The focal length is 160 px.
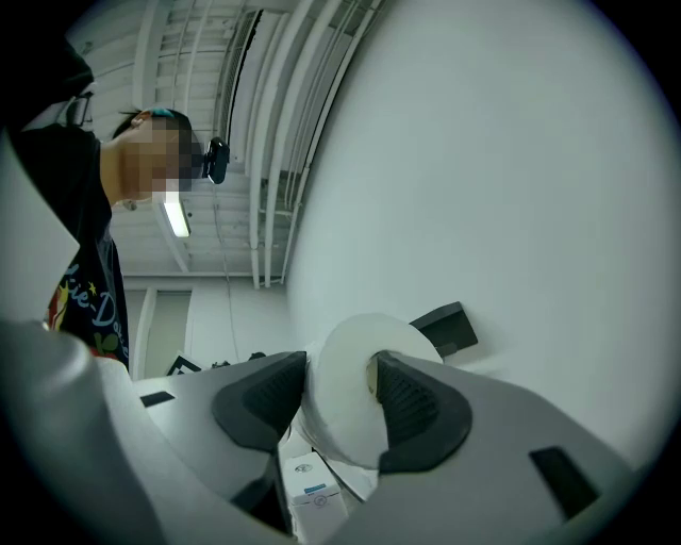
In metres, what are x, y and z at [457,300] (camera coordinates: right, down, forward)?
(0.264, 0.066, 0.317)

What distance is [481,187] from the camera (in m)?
0.25

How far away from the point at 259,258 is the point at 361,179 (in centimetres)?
208.1

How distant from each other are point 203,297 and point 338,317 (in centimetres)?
255.0

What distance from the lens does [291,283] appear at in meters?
2.23

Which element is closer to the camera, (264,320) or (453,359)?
(453,359)

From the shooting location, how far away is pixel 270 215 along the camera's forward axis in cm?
154.8

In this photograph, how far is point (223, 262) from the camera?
2208 mm

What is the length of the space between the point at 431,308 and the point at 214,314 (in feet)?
9.18

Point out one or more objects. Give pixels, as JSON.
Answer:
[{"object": "white toilet paper roll", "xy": [341, 420]}]

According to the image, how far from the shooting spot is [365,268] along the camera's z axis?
659mm

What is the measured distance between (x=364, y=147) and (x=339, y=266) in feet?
2.03

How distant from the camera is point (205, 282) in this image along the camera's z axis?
2.30 m

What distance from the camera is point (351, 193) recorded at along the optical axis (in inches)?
29.95

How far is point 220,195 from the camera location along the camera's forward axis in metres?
1.52

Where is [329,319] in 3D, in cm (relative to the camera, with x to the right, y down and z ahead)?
(-7.4, 30.9, 100.8)

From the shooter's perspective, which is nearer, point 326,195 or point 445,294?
point 445,294

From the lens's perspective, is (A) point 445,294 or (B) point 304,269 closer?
(A) point 445,294
